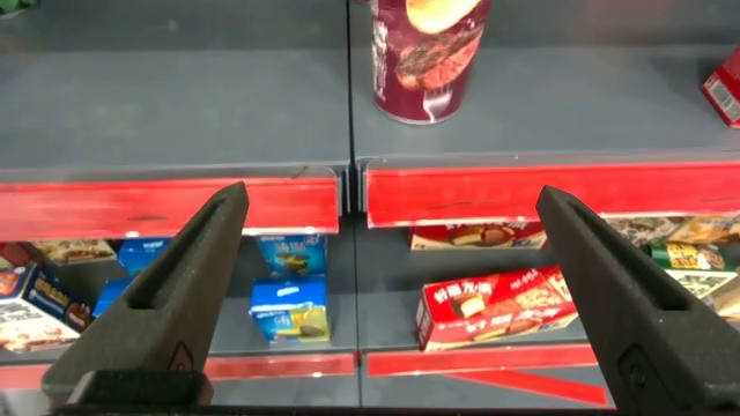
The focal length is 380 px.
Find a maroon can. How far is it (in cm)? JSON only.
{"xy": [428, 30], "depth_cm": 21.4}
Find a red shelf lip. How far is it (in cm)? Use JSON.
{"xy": [420, 195], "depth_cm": 24.9}
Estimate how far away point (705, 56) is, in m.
0.306
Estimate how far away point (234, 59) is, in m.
0.310
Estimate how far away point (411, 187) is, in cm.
24.6
